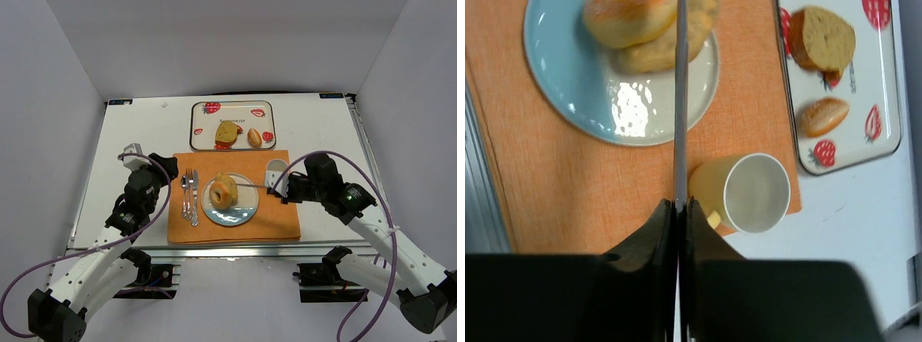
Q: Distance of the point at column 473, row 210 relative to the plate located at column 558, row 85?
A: About 14.3 cm, straight-line.
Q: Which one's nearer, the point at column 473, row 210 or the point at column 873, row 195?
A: That's the point at column 473, row 210.
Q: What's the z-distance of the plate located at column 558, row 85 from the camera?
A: The camera is 27.6 cm from the plate located at column 558, row 85.
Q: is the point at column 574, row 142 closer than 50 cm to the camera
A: Yep.
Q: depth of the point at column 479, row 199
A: 26.1 cm.
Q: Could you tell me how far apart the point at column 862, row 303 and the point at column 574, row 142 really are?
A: approx 29.9 cm
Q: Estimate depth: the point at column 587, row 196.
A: Somewhere near 29.7 cm.
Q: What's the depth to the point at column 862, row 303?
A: The point at column 862, row 303 sits about 3.1 cm away.
